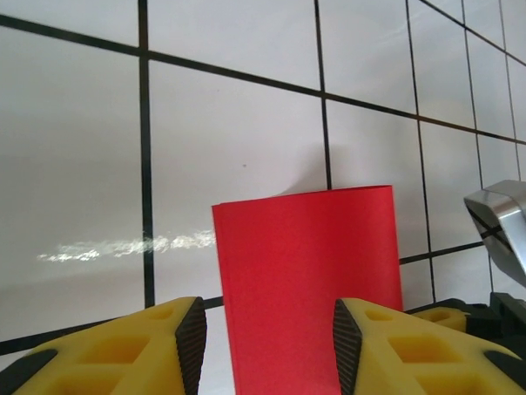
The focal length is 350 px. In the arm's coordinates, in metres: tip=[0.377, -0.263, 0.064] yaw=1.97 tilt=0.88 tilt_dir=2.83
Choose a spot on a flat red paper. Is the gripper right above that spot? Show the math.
Flat red paper: at (310, 264)
Spot straight below the gripper: (185, 291)
Error right in the image ≈ 0.059 m
Error up in the image ≈ 0.010 m
Image right, in the arm's axes = (cos(yaw), sin(yaw)) = (cos(1.97), sin(1.97)) = (-0.389, 0.921)
Image up, in the arm's axes = (-sin(yaw), cos(yaw)) = (-0.921, -0.389)
Move = error right × image right + error up × image up = 0.059 × (-0.389, 0.921) + 0.010 × (-0.921, -0.389) = (-0.032, 0.050) m
New position = tip + move = (0.377, -0.263) + (-0.032, 0.050) = (0.345, -0.213) m
Distance to move = √((-0.032)² + 0.050²) = 0.059 m
Lined up (within 0.02 m)? 0.059 ≥ 0.02, so no
